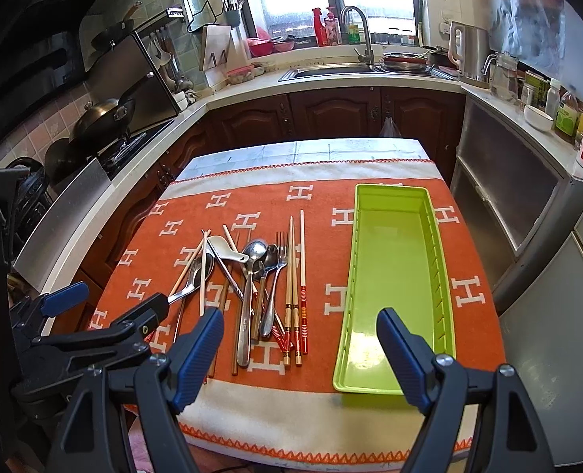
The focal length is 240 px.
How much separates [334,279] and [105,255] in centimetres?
52.9

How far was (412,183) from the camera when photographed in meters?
0.42

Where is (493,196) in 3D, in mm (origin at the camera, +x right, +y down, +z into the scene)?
(689, -146, 606)

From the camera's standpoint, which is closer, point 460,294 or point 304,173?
point 460,294

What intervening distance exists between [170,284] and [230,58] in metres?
1.29

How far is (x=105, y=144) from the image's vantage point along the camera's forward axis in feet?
2.03

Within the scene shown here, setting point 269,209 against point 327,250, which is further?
point 269,209

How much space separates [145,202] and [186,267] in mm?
375

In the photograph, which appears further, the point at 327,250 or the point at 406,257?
the point at 327,250

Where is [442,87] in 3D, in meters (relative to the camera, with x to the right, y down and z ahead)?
(0.588, -0.603, 0.684)

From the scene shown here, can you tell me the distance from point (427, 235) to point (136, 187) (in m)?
0.69

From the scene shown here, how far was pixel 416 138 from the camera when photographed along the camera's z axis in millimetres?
883

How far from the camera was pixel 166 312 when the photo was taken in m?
0.15

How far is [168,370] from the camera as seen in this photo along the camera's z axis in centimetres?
7.1

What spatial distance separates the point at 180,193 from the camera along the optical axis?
55.2cm

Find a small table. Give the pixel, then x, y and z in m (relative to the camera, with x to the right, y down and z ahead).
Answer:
(337, 146), at (0.114, -0.225, 0.569)

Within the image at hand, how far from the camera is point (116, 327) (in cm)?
9.7

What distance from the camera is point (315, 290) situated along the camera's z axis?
0.31 meters
